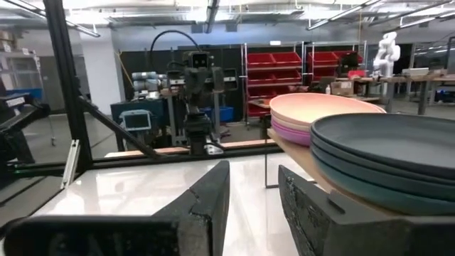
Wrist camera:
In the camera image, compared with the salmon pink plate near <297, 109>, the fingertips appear lower.
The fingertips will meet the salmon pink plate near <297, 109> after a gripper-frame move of 13 centimetres right, 7 centimetres down and 35 centimetres forward.
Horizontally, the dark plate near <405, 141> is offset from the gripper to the right.
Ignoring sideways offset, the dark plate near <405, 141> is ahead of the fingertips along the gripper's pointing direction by 17 centimetres.
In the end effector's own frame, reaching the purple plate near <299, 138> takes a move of 10 centimetres right, 9 centimetres down and 25 centimetres forward.
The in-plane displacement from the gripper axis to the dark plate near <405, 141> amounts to 21 centimetres right and 6 centimetres down.
